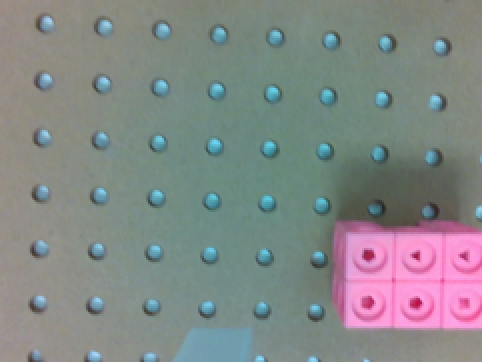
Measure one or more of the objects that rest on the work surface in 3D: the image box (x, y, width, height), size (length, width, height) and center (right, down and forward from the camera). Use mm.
pink toy block: [334, 278, 58, 50]; [20, 18, 40]; [50, 48, 262] mm
pink toy block: [334, 222, 60, 60]; [22, 21, 40]; [51, 28, 261] mm

